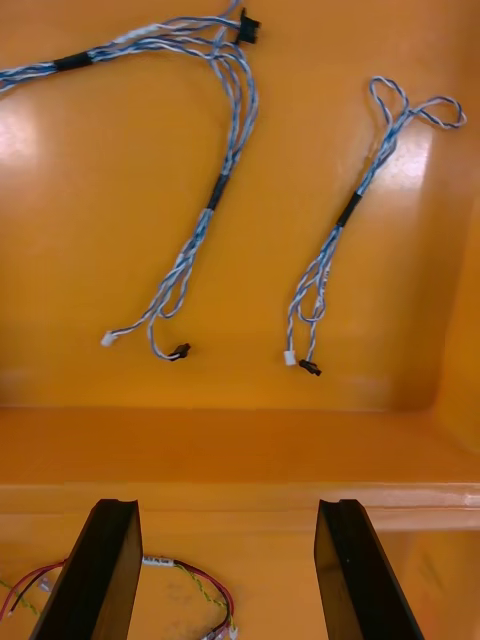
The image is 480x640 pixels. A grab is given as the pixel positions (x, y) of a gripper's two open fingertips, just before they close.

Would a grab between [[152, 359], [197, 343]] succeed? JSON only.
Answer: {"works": false, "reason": "slips"}

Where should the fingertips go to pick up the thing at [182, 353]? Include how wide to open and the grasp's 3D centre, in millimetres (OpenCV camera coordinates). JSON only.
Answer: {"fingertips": [[164, 330], [184, 372]], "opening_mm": 28, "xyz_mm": [-33, 18, 229]}

